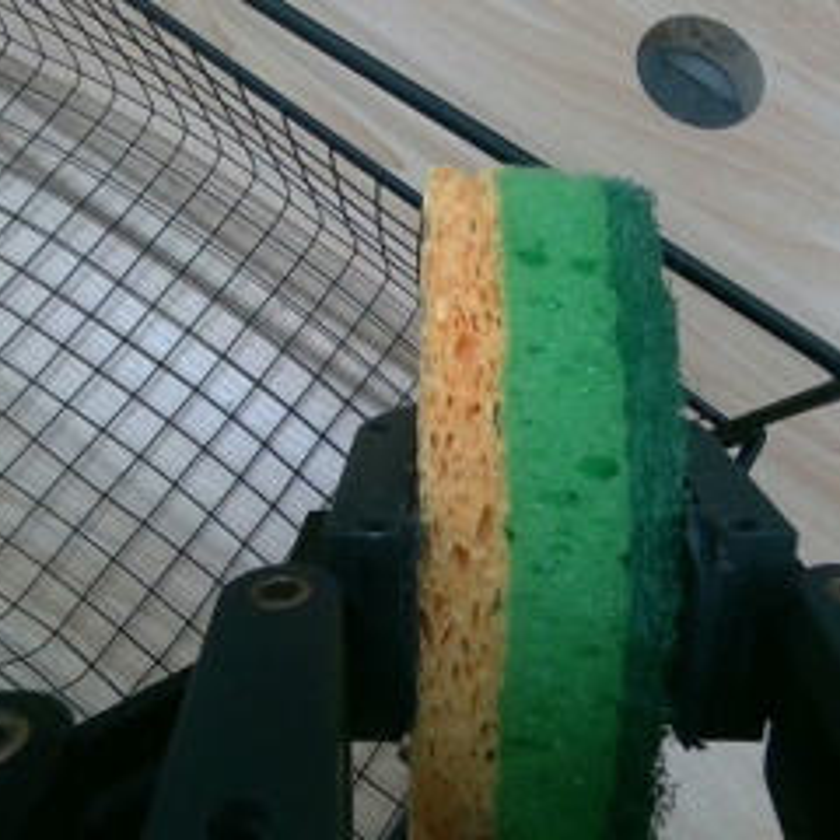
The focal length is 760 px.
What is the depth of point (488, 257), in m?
0.082
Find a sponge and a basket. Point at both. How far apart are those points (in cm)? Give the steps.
Sponge: at (551, 393), depth ≈ 7.7 cm
Basket: at (36, 425), depth ≈ 21.7 cm
Difference across the image ≈ 13.1 cm
Depth difference = 21.7 − 7.7 = 14.0 cm
Distance = √(difference across the image² + depth difference²) = √(13.1² + 14.0²) = 19.2 cm
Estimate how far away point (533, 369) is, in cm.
7.7
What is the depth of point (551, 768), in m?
0.073
